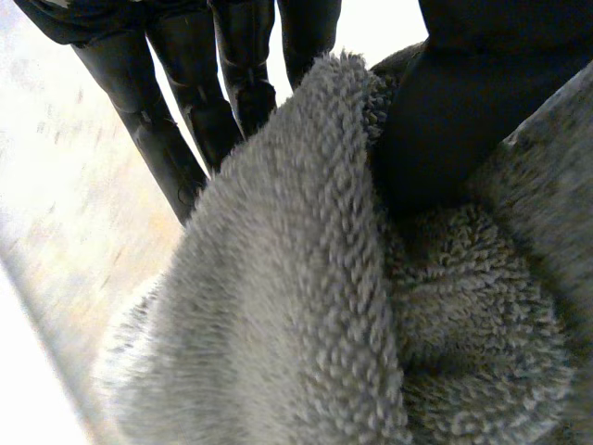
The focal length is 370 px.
sensor-to-spot at (135, 160) distance - 583 mm
depth at the spot at (144, 171) - 579 mm
farther target (the spot at (27, 374), the spot at (110, 181)) - the spot at (110, 181)
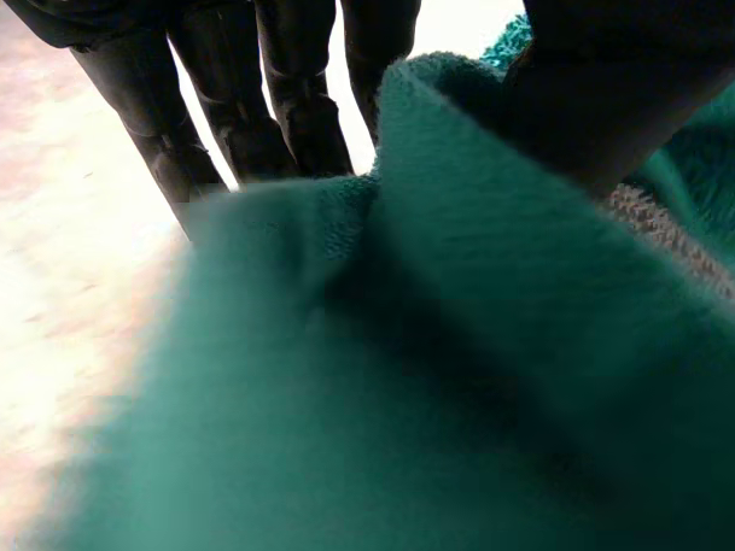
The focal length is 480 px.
sensor-to-spot at (0, 381) distance - 561 mm
depth at the spot at (12, 371) - 568 mm
farther target (the spot at (44, 434), the spot at (18, 139)) - the spot at (18, 139)
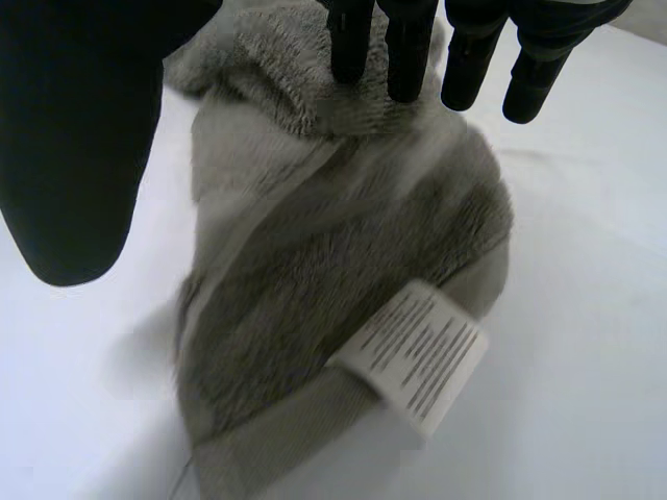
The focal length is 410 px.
sensor-to-spot at (548, 473) distance - 137 mm
depth at the spot at (322, 450) - 132 mm
farther target (the spot at (151, 348), the spot at (579, 258)) - the spot at (579, 258)
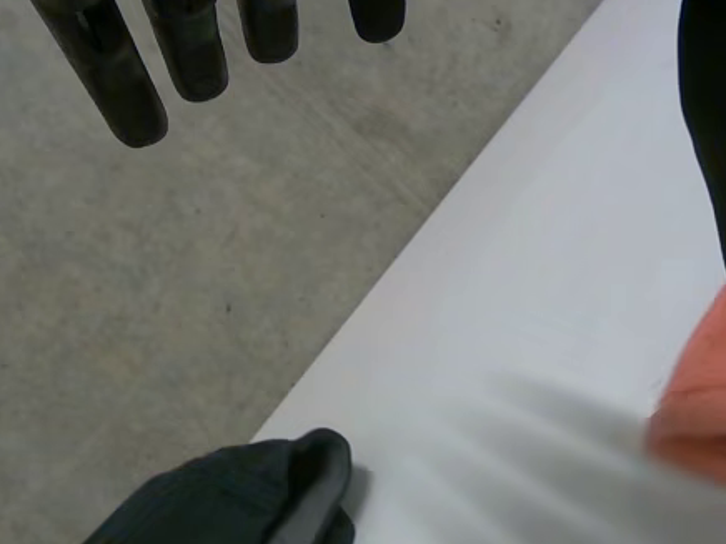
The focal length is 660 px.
sensor-to-spot at (169, 242) distance - 622 mm
depth at the spot at (443, 296) - 503 mm
farther target (the spot at (543, 504), the spot at (188, 440)) - the spot at (188, 440)
